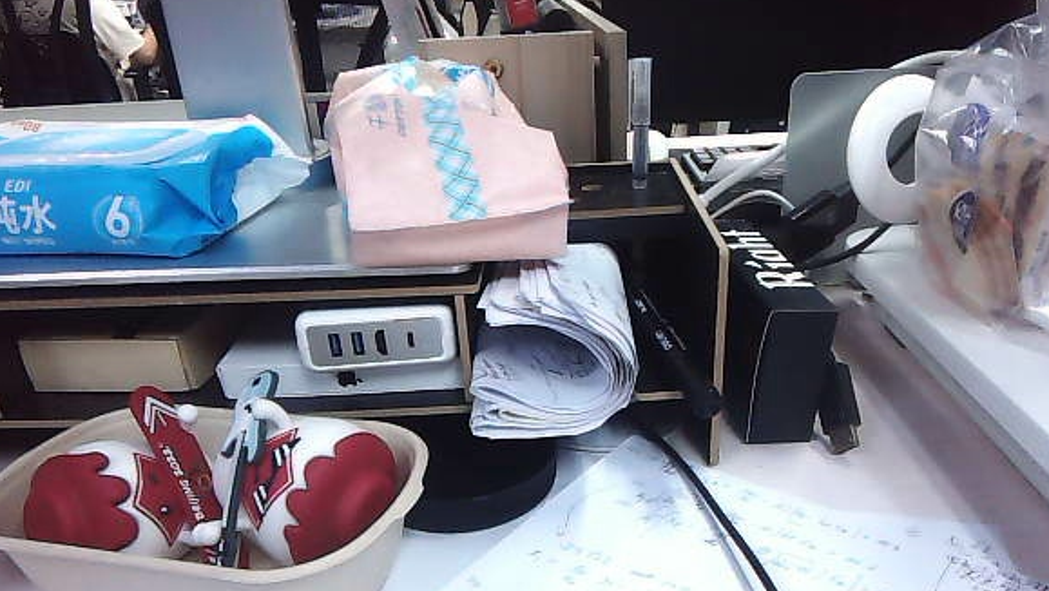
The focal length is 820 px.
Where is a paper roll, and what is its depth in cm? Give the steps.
Pixel: (901, 96)
Edges: (878, 216), (894, 79)
Size in pixels = √((894 − 878)² + (216 − 79)²) = 138 px
Real size ≈ 8.8 cm
Distance = focal length × real size / size in pixels = 820 × 8.8 / 138 = 52.3 cm
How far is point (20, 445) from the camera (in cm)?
44.7
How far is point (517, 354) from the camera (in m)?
0.408
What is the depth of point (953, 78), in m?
0.474
